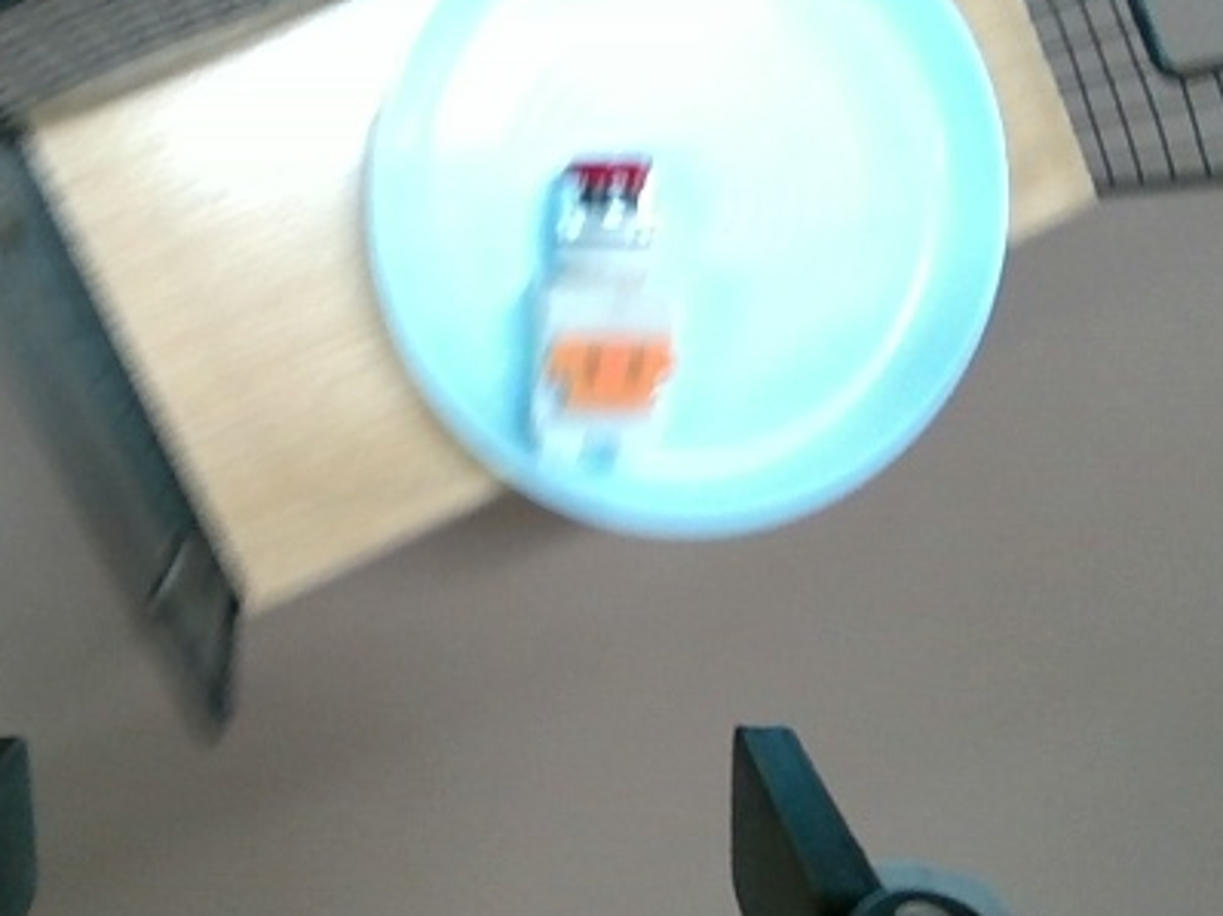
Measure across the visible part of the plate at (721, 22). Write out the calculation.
True span ≈ 18.1 cm
Edge pixels: (412, 54), (975, 348)
Span in the image = sqrt((975 - 412)^2 + (348 - 54)^2) = 635 px
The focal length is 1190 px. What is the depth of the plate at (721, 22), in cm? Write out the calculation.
Depth = focal length * true span / span in the image = 1190 * 18.1 / 635 = 33.9 cm
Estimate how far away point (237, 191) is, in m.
0.330
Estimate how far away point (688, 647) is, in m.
0.524
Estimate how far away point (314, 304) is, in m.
0.334
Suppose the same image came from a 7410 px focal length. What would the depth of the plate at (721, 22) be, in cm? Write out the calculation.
Depth = focal length * true span / span in the image = 7410 * 18.1 / 635 = 211.2 cm
